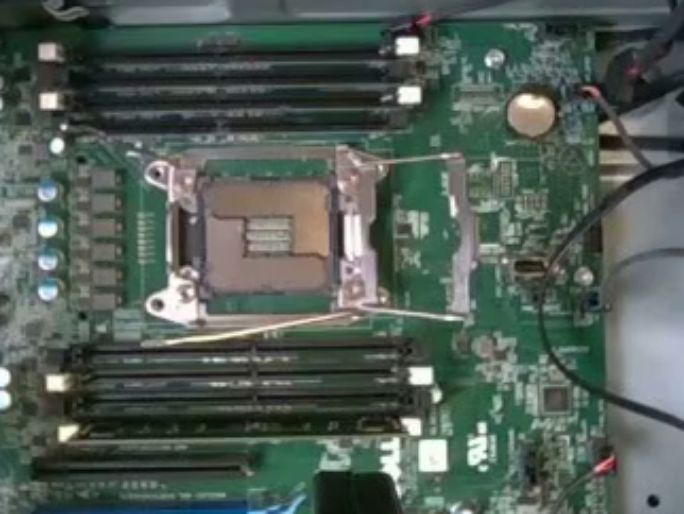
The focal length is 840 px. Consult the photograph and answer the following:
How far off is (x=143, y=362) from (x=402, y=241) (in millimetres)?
121

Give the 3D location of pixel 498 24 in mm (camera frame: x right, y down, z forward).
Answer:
(67, -101, 358)

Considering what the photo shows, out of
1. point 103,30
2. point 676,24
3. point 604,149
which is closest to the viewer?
point 676,24

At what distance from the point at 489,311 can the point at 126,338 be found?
155mm

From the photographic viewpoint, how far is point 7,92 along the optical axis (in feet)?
1.13

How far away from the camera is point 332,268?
13.96 inches

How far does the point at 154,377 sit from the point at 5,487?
0.262 ft

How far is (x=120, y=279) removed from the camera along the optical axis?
34.9 centimetres

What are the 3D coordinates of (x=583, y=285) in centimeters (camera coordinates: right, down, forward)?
(10.2, 1.2, 36.4)

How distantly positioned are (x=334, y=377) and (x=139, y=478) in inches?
3.64

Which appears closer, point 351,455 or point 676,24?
point 676,24

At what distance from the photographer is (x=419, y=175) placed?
35.8 centimetres

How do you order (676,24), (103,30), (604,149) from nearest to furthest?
1. (676,24)
2. (103,30)
3. (604,149)

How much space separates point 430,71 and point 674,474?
0.679 feet

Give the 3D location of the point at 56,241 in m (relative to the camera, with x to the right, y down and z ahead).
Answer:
(-0.122, -0.007, 0.350)

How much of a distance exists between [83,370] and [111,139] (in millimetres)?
98

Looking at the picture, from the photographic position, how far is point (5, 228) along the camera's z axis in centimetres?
34.9

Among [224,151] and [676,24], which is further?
[224,151]

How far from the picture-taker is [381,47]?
350 millimetres

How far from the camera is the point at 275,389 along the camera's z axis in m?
0.36

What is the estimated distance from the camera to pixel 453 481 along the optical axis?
365 mm

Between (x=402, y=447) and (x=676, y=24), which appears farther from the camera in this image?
(x=402, y=447)

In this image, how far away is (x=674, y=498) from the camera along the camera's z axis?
38.5 cm
